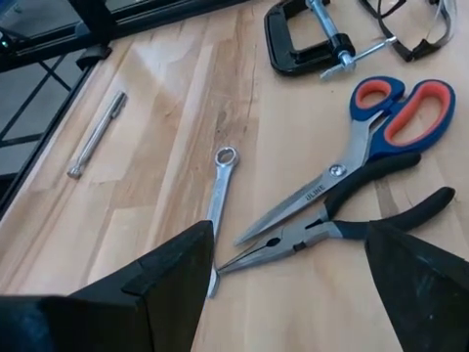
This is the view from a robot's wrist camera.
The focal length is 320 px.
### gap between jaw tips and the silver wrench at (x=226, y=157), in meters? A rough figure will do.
0.18 meters.

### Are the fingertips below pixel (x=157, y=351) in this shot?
No.

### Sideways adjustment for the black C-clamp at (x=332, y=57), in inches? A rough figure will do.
2 inches right.

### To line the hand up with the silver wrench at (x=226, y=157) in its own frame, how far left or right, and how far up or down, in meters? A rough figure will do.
0.04 meters left, then 0.03 meters down.

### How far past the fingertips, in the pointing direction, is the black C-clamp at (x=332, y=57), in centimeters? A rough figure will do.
23 centimeters.

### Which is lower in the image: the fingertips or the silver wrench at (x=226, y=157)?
The fingertips.

